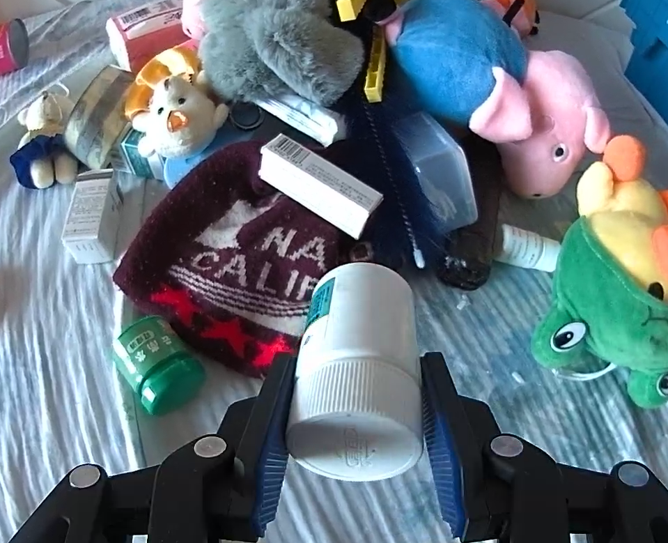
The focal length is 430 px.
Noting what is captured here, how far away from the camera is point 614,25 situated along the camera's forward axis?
634mm

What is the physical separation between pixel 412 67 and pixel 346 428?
0.265 m

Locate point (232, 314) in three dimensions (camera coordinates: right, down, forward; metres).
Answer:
(-0.060, 0.026, 0.252)

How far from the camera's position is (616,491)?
0.194 feet

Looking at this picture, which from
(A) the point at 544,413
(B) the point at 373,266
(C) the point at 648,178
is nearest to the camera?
(B) the point at 373,266

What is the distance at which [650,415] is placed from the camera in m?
0.251

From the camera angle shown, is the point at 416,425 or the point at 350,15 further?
the point at 350,15

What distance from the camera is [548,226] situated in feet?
1.097

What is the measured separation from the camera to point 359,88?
29.2cm

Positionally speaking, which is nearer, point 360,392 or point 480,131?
point 360,392

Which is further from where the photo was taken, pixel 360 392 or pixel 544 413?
pixel 544 413

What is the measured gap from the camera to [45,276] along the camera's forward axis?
0.880ft

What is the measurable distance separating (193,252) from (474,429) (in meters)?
0.220

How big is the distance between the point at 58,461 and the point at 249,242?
0.187 m

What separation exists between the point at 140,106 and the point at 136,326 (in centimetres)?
16.7

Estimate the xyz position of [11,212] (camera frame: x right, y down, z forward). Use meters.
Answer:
(-0.279, -0.047, 0.291)

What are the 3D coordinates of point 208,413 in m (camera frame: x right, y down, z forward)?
(-0.075, 0.084, 0.238)

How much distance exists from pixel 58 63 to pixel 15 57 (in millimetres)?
65

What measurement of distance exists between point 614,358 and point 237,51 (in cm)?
31.6

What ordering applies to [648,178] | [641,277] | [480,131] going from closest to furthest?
[641,277], [480,131], [648,178]

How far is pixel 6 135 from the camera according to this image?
31.2 centimetres

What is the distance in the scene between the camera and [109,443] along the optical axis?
0.720 ft

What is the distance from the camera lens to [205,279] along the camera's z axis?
0.250 m
